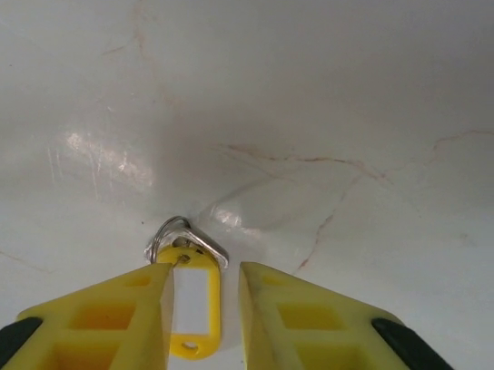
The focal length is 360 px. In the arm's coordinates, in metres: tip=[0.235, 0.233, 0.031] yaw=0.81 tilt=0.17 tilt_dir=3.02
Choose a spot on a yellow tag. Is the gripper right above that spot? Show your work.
Yellow tag: at (188, 345)
Going straight down, the gripper lands at: (212, 243)
Gap right in the image ≈ -0.008 m
Gap up in the image ≈ -0.044 m
Image right, in the arm's axes = (cos(yaw), sin(yaw)) = (cos(0.81), sin(0.81)) = (0.689, 0.724)
Image up, in the arm's axes = (-sin(yaw), cos(yaw)) = (-0.724, 0.689)
Move = gap right * image right + gap up * image up = -0.008 * (0.689, 0.724) + (-0.044) * (-0.724, 0.689) = (0.026, -0.036) m
Goal = tip + move = (0.235, 0.233) + (0.026, -0.036) = (0.261, 0.197) m
Distance to move = sqrt(0.026^2 + (-0.036)^2) = 0.044 m
Lined up (within 0.02 m)? 0.044 >= 0.02, so no
